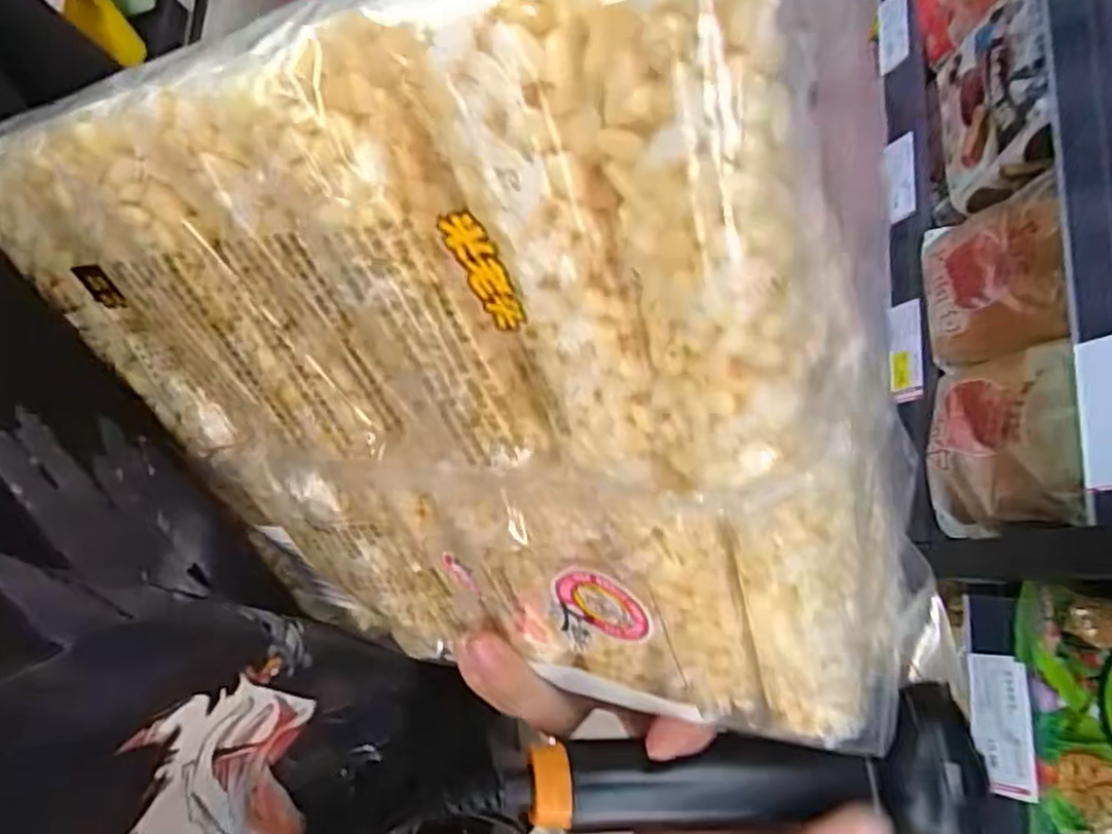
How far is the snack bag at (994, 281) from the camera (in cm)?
64.8
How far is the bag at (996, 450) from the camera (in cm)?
61.5
